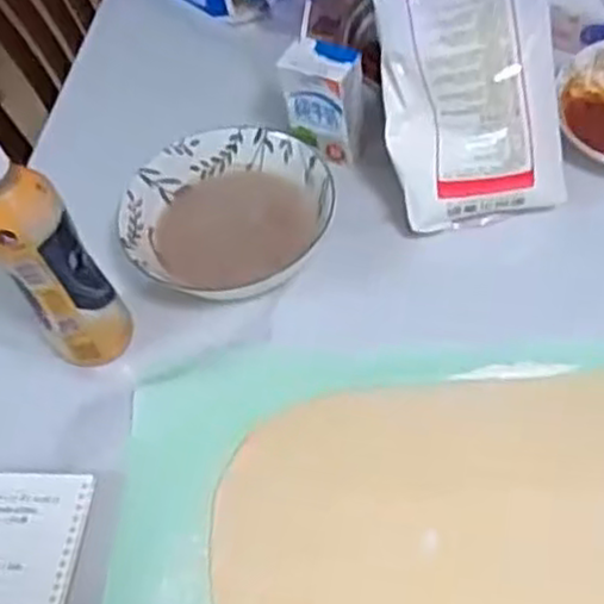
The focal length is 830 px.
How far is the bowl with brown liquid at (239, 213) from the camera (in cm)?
71.9
